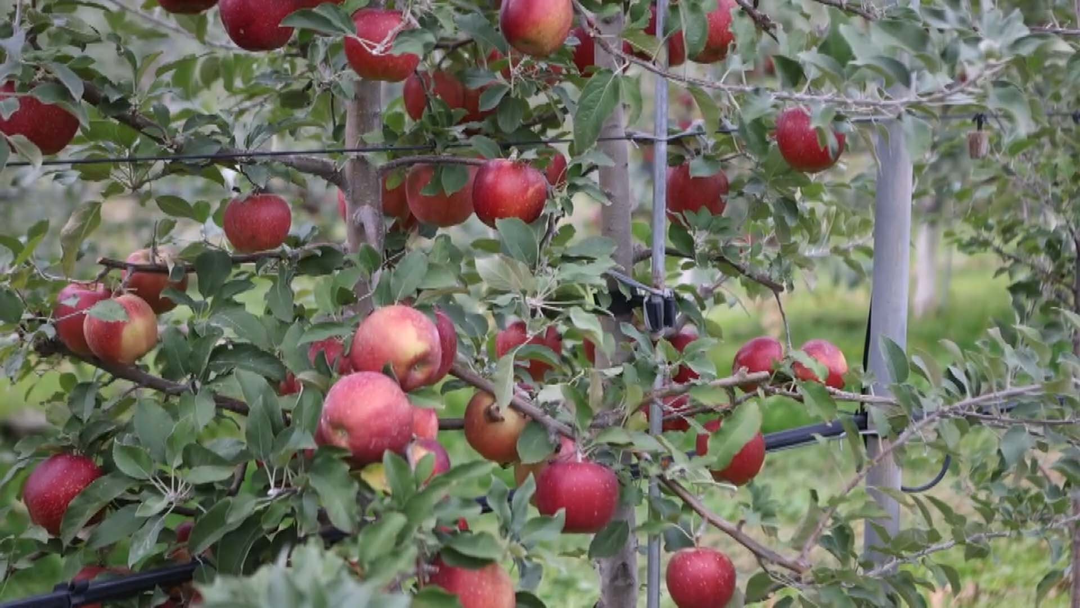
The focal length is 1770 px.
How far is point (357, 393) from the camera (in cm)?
149.6
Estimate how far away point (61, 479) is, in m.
1.746
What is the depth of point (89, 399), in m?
1.803
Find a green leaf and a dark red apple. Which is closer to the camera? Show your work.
Green leaf: at (594, 108), depth ≈ 171.6 cm
Dark red apple: at (366, 416), depth ≈ 148.9 cm
Compare the depths: 148.9 < 171.6
Closer to the camera: dark red apple
